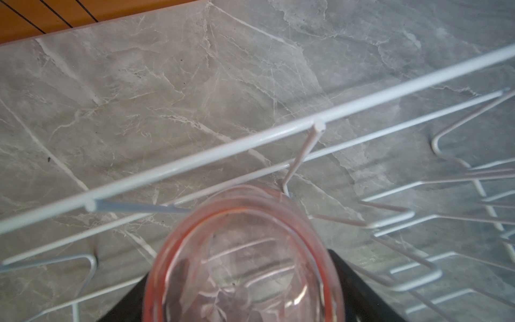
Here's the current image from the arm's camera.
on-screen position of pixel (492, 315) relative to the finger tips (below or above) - below
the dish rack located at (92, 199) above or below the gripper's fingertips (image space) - above
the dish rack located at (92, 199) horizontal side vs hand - left
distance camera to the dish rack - 6.3 cm
